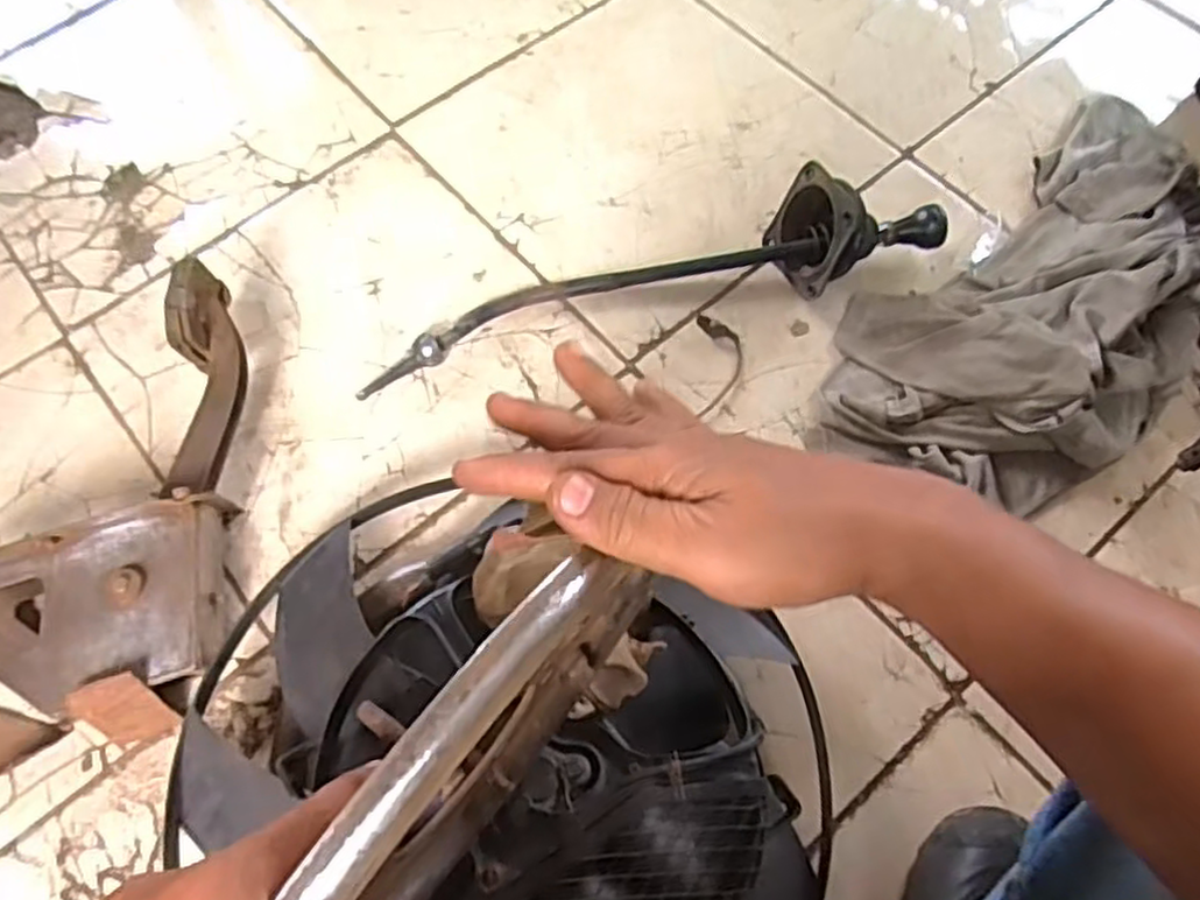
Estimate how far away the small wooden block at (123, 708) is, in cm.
65.0
